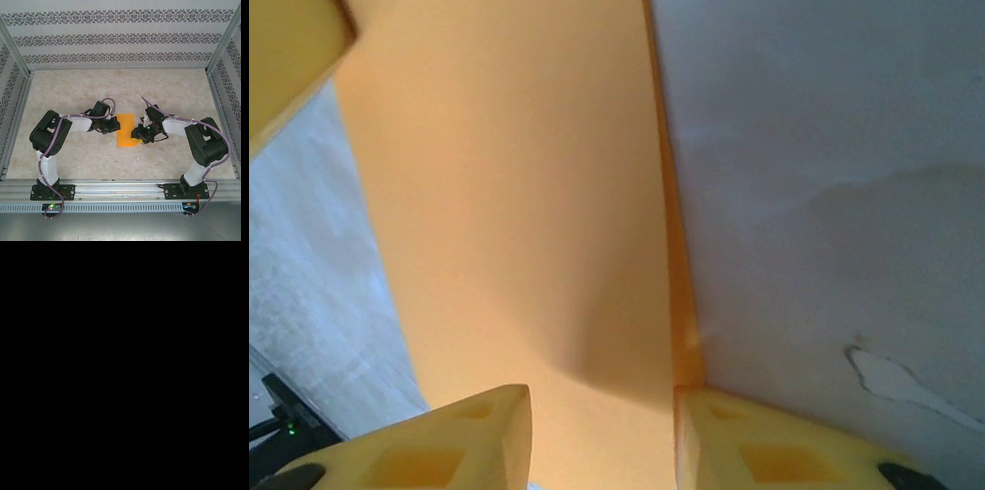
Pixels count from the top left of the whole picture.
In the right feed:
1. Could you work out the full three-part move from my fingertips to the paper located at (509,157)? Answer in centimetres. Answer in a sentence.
It's 1.7 cm left, 4.0 cm up and 2.3 cm forward.
